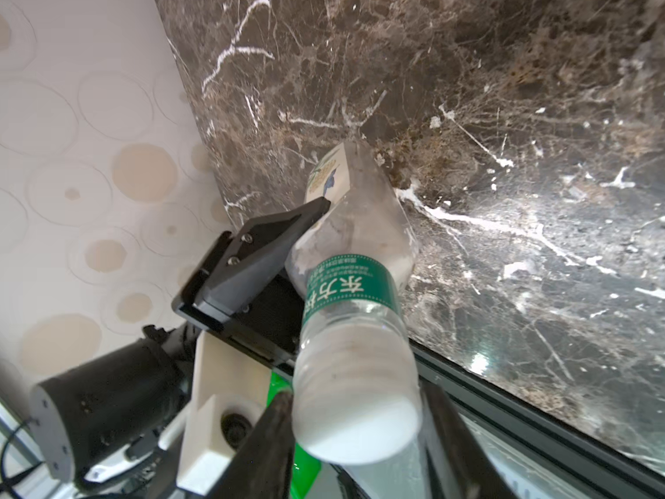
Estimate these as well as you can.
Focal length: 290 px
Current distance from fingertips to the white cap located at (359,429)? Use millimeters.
10 millimeters.
